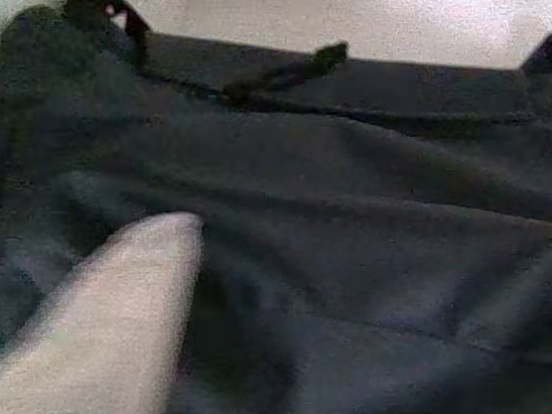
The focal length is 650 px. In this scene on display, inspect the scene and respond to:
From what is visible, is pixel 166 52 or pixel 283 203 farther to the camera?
pixel 166 52

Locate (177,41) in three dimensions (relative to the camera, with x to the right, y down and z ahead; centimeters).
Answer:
(-5.6, -9.6, 40.0)

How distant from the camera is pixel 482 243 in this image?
25.6cm

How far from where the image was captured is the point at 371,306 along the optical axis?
0.862 ft

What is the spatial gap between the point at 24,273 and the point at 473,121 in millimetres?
256

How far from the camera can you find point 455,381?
26.2 centimetres

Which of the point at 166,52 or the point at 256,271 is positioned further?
the point at 166,52

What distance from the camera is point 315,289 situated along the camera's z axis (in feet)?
0.862

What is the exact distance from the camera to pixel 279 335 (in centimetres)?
26.8

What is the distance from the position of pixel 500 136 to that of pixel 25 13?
25.4 cm

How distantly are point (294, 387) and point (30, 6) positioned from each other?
9.59 inches

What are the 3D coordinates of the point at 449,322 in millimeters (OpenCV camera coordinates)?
(73, 48, 261)

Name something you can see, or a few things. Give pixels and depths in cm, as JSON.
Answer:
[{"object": "black fabric bag", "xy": [353, 302], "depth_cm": 26.3}]

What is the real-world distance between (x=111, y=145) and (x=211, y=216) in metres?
0.048

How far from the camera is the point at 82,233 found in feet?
0.789

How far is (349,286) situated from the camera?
0.261 metres

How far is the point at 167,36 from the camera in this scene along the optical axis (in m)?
0.403
